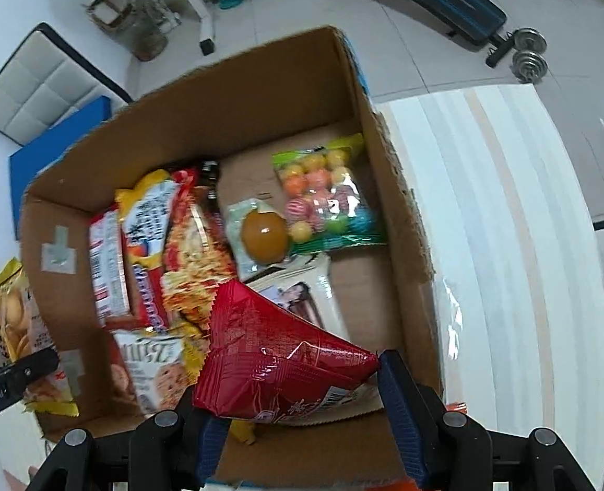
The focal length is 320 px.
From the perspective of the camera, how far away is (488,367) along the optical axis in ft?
0.67

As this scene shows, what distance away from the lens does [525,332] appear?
201mm

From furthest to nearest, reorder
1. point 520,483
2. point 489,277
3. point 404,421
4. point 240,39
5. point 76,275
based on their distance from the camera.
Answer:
point 240,39, point 76,275, point 489,277, point 404,421, point 520,483

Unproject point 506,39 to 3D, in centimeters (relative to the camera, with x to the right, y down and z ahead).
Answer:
(78.5, -82.9, 87.3)

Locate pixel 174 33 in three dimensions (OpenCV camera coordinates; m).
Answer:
(-0.674, -1.140, 1.334)

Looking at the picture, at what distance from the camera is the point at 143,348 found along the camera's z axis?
0.23 metres

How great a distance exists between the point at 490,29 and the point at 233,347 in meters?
1.37

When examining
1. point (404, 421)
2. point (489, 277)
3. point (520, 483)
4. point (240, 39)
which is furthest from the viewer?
point (240, 39)

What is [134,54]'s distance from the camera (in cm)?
130.1

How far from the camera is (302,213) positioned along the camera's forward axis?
22.7cm

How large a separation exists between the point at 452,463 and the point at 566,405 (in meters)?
0.24

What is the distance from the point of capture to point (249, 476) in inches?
5.09

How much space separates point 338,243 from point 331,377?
132 mm

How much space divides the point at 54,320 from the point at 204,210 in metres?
0.20

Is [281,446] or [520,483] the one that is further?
[281,446]

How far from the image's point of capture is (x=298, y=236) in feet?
0.75

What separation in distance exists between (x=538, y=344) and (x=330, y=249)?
18.6cm

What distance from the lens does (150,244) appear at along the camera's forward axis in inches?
9.83

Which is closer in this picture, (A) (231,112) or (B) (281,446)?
(B) (281,446)

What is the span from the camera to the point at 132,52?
1278 mm

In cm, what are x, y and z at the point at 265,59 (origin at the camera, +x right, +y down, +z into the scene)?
(-2.4, -12.2, 18.4)

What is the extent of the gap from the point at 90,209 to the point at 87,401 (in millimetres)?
210

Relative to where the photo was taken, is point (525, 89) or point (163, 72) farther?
point (163, 72)
